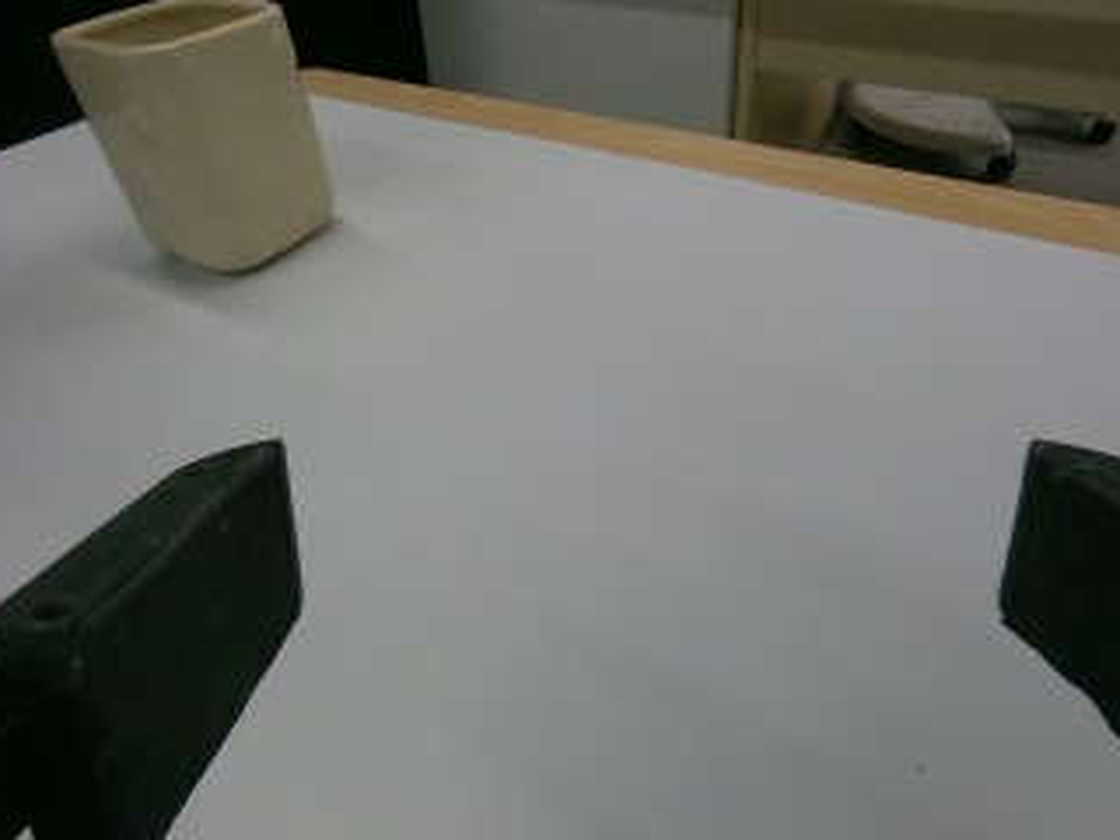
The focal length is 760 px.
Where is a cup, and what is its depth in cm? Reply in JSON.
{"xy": [180, 64], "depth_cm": 30.7}
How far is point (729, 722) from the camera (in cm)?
19.0
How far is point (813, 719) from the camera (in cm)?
18.9
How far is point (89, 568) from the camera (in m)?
0.066
